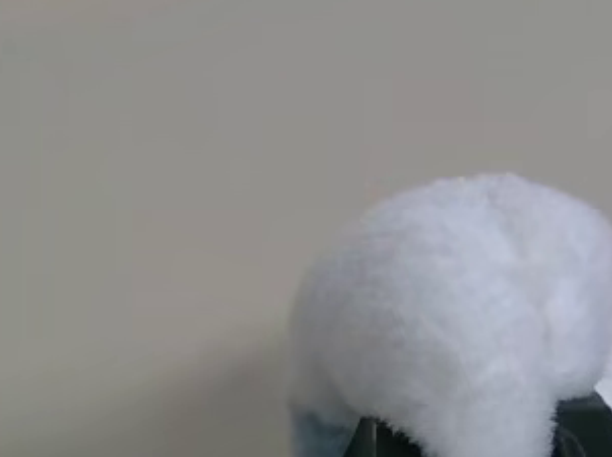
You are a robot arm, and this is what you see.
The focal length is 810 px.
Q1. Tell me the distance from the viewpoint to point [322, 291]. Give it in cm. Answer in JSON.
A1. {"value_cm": 9.1}

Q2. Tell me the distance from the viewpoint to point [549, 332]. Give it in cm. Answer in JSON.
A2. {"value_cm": 7.8}

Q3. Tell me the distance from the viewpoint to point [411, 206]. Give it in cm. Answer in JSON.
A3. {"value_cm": 9.1}

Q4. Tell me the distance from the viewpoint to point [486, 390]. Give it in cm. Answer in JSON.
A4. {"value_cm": 7.0}

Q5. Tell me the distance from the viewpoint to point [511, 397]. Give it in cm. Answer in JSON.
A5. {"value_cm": 7.0}

